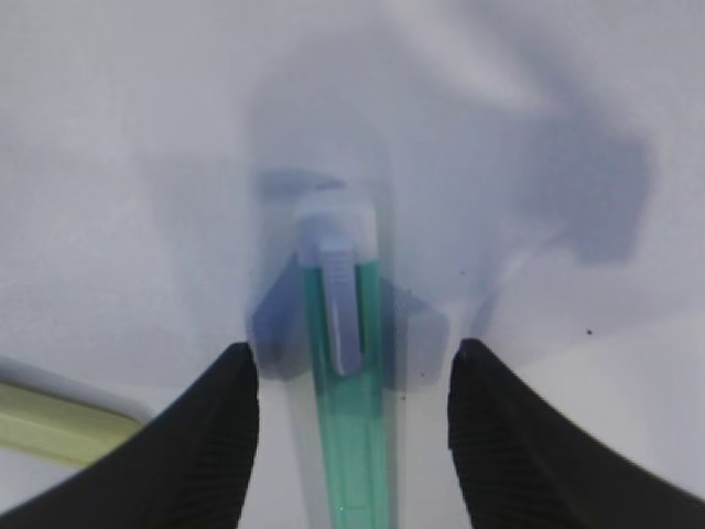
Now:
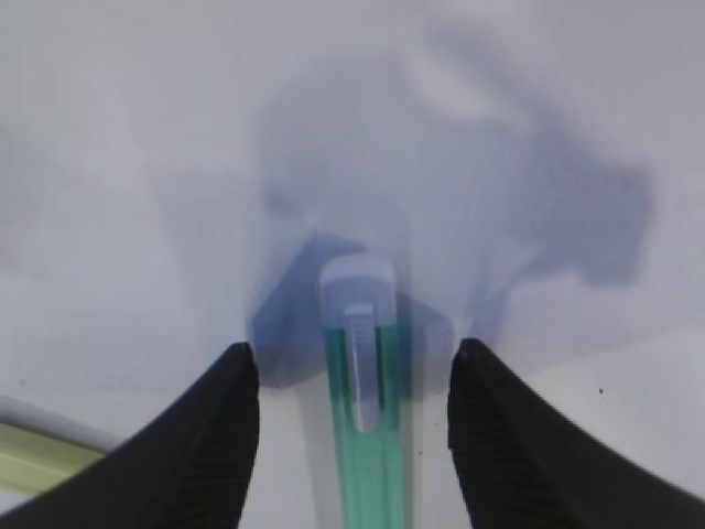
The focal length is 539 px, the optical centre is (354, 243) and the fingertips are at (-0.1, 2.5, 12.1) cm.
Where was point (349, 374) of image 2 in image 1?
[328, 319]
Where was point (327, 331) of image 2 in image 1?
[305, 272]
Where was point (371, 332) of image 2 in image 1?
[351, 270]
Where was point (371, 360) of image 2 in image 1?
[351, 301]
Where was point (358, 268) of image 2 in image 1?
[336, 202]
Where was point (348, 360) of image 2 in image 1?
[326, 304]
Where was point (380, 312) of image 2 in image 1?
[360, 249]
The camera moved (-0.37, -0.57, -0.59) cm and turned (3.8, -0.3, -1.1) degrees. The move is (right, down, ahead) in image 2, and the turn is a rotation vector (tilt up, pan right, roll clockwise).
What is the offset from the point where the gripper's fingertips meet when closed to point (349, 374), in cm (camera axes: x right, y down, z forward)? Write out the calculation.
Match in image 1: (328, 319)
Lens distortion: small
With the camera's turn undone = (328, 319) rotated by (-3.8, 0.3, 1.1) degrees = (329, 355)
Parallax in x = 329 - 349 = -20 px
Pixels from centre = 329 - 354 = -25 px
Depth = (focal length × move right - pixels from centre × move ahead) / parallax = (539 × (-0.37) - (-25) × (-0.59)) / (-20) = (-199.43 - 14.75) / (-20) = -214.18 / (-20) = 10.7 cm
Right of the camera = (x - centre x) × depth / focal length = (349 - 354) × 10.7 / 539 = -0.1 cm
Down from the camera = (y - centre y) × depth / focal length = (374 - 243) × 10.7 / 539 = 2.6 cm
From the fingertips = (right, down, depth) - fingertips = (-0.1, 2.6, 10.7) - (-0.1, 2.5, 12.1) = (0.0, 0.1, -1.4) cm
If I closed now, would that point be between the fingertips? yes
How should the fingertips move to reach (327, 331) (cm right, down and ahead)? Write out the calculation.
Match in image 1: (305, 272)
Lens distortion: small
With the camera's turn undone = (305, 272) rotated by (-3.8, 0.3, 1.1) degrees = (307, 307)
Parallax in y = 307 - 331 = -24 px
Pixels from centre = 307 - 243 = 64 px
Depth = (focal length × move down - pixels from centre × move ahead) / parallax = (539 × (-0.57) - 64 × (-0.59)) / (-24) = (-307.23 - (-37.76)) / (-24) = -269.47 / (-24) = 11.2 cm
Right of the camera = (x - centre x) × depth / focal length = (327 - 354) × 11.2 / 539 = -0.6 cm
Down from the camera = (y - centre y) × depth / focal length = (331 - 243) × 11.2 / 539 = 1.8 cm
From the fingertips = (right, down, depth) - fingertips = (-0.6, 1.8, 11.2) - (-0.1, 2.5, 12.1) = (-0.5, -0.7, -0.9) cm
If I closed now, would that point be between the fingertips? maybe
